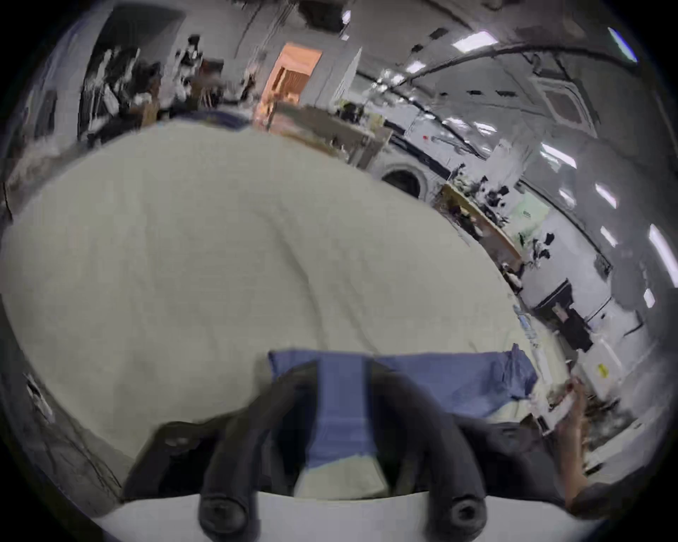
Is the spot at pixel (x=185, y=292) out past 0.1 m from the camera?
Yep

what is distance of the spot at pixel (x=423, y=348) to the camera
About 0.285 m.

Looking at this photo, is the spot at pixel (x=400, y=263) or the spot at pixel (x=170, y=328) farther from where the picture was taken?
The more distant is the spot at pixel (x=400, y=263).

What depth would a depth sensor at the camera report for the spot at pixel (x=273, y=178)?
Somewhere near 0.429 m.

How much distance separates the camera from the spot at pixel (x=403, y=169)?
Approximately 1.311 m.

